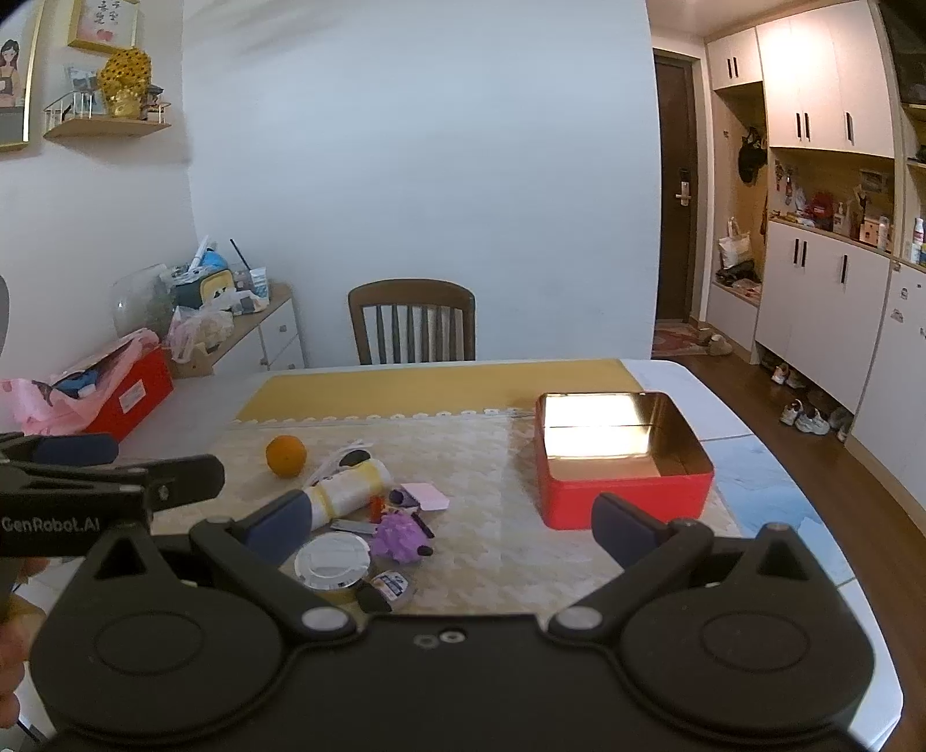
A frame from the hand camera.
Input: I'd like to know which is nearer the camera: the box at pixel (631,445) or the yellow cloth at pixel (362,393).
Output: the box
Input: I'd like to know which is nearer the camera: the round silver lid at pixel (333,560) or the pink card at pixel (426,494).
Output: the round silver lid
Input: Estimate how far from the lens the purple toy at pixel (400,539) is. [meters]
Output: 0.375 m
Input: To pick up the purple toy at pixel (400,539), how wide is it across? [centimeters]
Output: 5.2 cm
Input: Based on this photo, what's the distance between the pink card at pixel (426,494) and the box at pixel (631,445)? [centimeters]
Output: 28.8 cm
